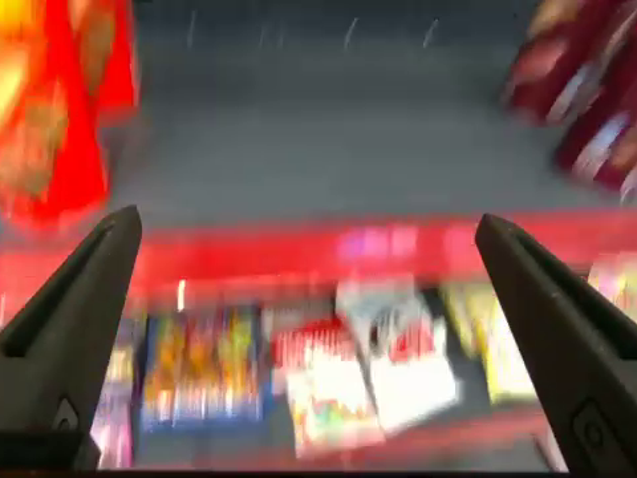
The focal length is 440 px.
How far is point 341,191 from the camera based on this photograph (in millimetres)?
292

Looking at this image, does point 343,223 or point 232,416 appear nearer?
point 343,223

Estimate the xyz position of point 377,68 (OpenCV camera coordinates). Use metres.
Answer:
(0.058, -0.172, 0.453)

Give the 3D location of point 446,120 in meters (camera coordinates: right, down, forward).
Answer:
(0.109, -0.102, 0.391)

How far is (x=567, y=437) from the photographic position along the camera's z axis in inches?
3.72

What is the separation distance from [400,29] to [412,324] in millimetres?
403

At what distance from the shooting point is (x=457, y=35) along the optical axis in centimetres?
52.1

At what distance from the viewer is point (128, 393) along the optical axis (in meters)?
0.55

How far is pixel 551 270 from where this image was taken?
110mm

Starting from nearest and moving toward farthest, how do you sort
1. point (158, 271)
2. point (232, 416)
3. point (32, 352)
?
1. point (32, 352)
2. point (158, 271)
3. point (232, 416)

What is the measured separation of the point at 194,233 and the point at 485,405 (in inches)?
22.61

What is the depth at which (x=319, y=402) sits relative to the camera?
58.6 centimetres

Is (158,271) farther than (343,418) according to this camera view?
No

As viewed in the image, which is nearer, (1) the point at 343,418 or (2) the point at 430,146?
(2) the point at 430,146

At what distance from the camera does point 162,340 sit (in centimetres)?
58.4

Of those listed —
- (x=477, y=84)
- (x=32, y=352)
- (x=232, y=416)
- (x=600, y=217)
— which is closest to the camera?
(x=32, y=352)

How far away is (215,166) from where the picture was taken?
0.953ft

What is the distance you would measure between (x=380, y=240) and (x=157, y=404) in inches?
16.10

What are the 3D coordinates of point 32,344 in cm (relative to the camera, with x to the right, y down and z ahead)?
(-5.4, 2.0, 7.7)

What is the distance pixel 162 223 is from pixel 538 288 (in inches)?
7.71

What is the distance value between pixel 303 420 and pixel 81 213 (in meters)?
0.44

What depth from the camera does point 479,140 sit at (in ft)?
1.22

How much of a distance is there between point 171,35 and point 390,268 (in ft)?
1.11
